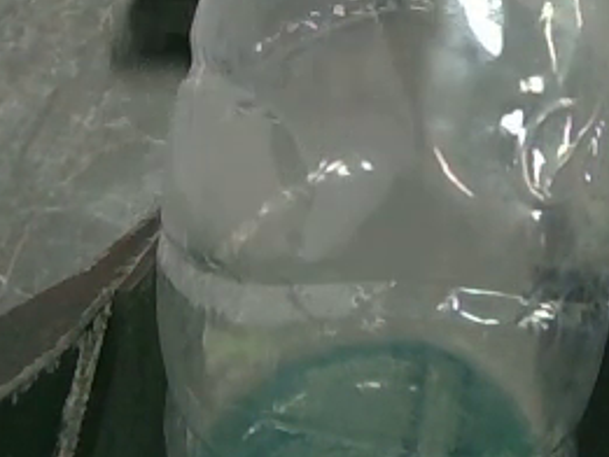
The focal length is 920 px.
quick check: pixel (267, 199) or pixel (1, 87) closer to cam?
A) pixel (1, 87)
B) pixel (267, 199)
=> B) pixel (267, 199)
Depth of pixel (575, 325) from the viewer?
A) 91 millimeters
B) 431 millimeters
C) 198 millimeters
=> A) 91 millimeters
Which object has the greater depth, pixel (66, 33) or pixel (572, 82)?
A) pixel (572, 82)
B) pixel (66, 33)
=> B) pixel (66, 33)
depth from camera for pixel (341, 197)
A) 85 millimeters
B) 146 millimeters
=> A) 85 millimeters
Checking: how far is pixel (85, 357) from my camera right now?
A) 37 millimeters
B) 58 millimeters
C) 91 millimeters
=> C) 91 millimeters
